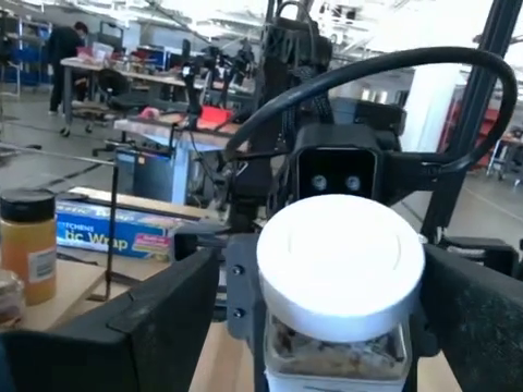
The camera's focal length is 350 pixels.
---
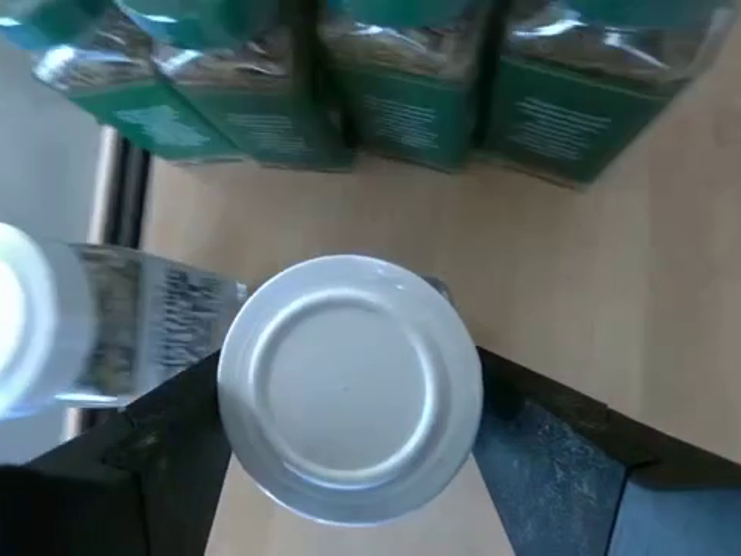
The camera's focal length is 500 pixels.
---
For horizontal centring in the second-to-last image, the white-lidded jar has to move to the left.
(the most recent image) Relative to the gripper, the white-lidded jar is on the left.
